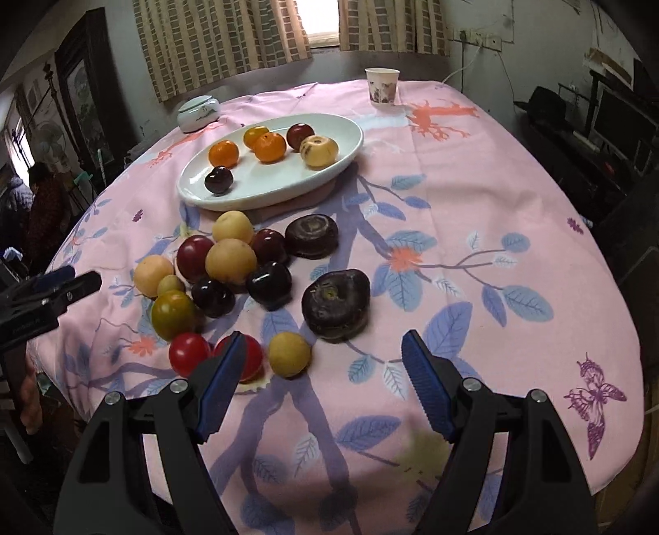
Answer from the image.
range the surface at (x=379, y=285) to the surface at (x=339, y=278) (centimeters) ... 3.5
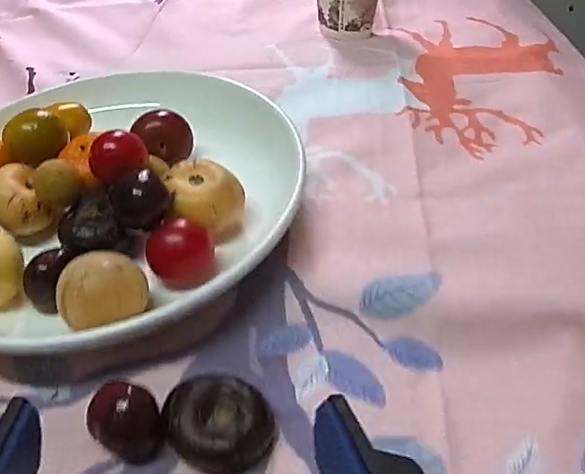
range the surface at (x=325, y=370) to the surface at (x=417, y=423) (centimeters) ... 4.8
